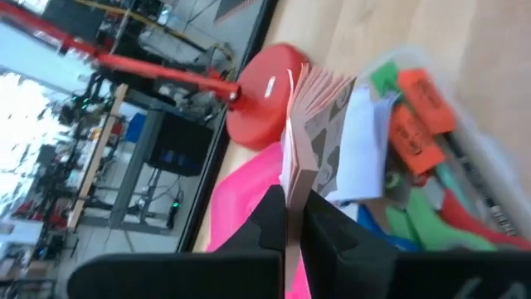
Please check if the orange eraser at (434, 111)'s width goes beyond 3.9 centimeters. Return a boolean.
false
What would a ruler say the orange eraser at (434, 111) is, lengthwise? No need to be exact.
approximately 5 centimeters
